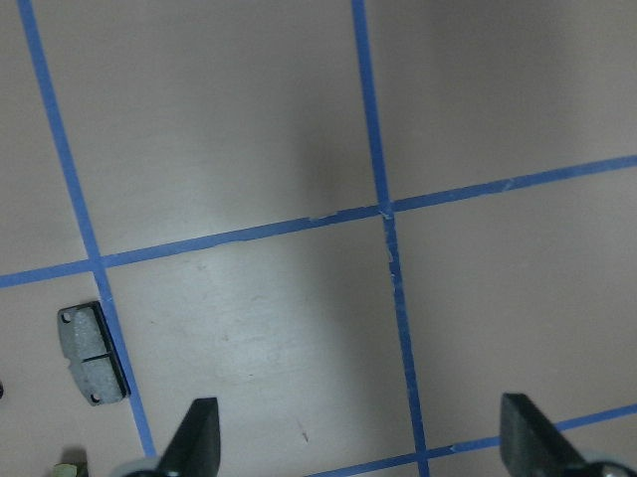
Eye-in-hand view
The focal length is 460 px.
Query: Guess how far pixel (445, 264) is from the lens. Answer in inches.
Result: Roughly 15.6 inches from the viewpoint.
Query: Guess how far pixel (107, 60) is from the lens. Answer in inches.
Result: Roughly 13.6 inches from the viewpoint.
Query: Guess how far pixel (477, 189) is from the lens. Answer in inches.
Result: Roughly 15.2 inches from the viewpoint.
